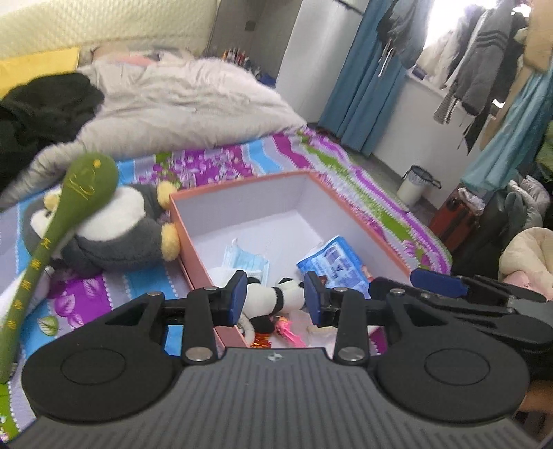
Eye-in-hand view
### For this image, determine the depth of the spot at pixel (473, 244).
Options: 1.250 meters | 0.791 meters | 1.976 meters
1.250 meters

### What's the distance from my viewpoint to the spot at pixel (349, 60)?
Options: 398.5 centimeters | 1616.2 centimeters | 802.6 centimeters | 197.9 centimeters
197.9 centimeters

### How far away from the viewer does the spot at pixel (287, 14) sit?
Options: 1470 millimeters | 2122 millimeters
1470 millimeters

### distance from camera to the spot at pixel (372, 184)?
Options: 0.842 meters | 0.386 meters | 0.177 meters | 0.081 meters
0.842 meters

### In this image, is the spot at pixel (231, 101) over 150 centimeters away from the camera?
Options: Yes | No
No

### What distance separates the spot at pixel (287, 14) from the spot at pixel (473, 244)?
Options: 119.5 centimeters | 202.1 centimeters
202.1 centimeters

